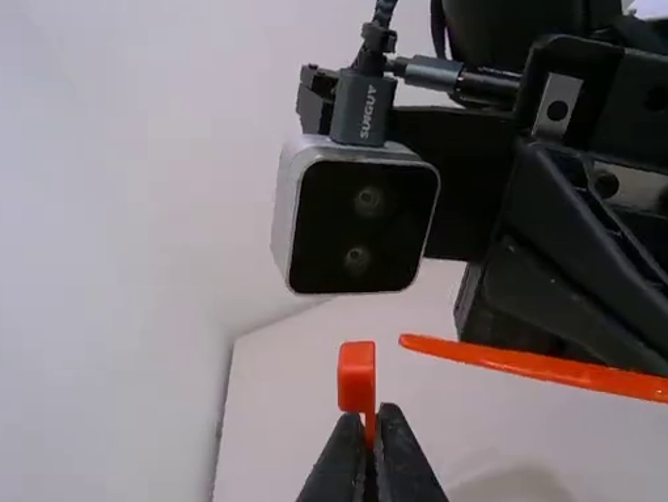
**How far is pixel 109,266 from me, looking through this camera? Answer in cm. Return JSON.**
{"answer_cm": 70.6}

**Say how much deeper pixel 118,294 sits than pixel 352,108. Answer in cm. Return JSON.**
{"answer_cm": 56.1}

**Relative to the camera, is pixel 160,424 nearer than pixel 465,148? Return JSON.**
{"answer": false}

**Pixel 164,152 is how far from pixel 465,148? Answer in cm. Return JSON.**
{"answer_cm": 77.3}

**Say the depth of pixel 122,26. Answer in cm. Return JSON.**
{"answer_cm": 76.7}

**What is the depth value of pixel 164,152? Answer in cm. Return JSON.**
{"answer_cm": 84.8}

